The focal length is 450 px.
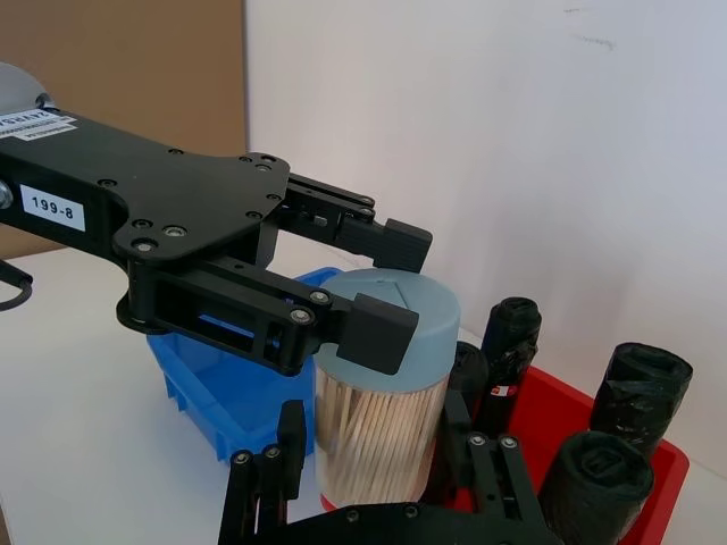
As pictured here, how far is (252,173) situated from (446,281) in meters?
0.463

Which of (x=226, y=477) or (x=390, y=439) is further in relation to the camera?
(x=226, y=477)

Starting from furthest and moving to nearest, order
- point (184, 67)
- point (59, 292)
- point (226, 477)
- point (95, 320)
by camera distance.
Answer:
1. point (184, 67)
2. point (59, 292)
3. point (95, 320)
4. point (226, 477)

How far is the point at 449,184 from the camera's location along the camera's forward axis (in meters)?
0.550

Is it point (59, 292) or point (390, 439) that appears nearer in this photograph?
point (390, 439)

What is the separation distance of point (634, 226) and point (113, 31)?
709 millimetres

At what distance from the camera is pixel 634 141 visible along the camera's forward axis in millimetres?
394

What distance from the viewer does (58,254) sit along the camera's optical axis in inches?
25.41

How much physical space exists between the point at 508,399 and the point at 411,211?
0.309m

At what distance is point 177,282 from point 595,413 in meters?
0.313

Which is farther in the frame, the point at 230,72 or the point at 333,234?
the point at 230,72

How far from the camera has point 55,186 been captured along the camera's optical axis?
12.8 cm

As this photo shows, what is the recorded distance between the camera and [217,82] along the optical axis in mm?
750

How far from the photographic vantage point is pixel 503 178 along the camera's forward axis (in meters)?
0.496

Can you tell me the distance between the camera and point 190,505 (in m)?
0.349

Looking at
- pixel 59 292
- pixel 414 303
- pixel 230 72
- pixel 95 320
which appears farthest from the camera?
pixel 230 72

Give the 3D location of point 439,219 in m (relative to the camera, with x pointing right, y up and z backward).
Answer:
(0.099, 0.069, -0.577)

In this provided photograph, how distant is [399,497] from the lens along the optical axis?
0.151 m

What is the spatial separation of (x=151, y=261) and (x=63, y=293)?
22.70 inches

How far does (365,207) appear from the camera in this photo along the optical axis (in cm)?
17.6

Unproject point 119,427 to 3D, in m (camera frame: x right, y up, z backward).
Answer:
(-0.221, -0.142, -0.406)

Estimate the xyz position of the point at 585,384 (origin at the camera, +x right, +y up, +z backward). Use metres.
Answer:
(0.249, -0.124, -0.495)

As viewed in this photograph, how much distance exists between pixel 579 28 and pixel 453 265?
0.288 m
